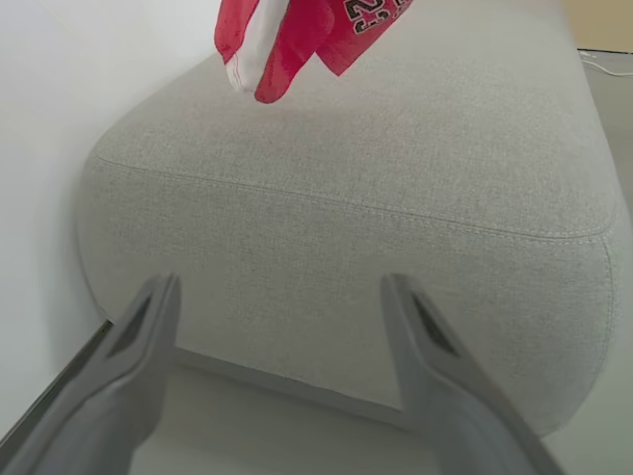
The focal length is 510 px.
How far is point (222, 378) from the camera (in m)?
0.686
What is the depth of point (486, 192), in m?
0.417
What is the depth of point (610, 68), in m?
1.750
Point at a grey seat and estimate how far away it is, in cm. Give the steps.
Pixel: (406, 148)
Endpoints: (83, 170), (628, 213)
Span in the image = √((628 − 83)² + (213 − 170)²) = 547 px
Real span ≈ 52.3 cm
Distance = focal length × real span ÷ span in the image = 510 × 52.3 ÷ 547 = 48.8 cm
